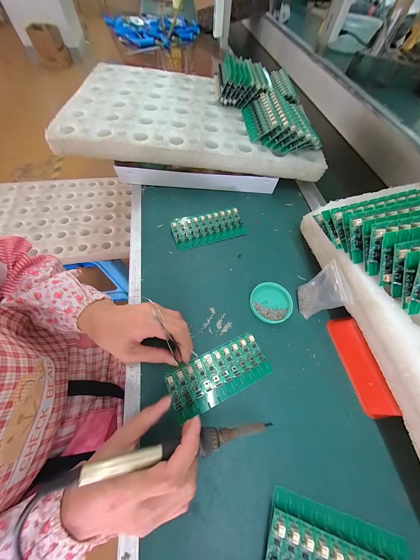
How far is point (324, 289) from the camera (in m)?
0.270
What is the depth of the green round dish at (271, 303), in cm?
30.1
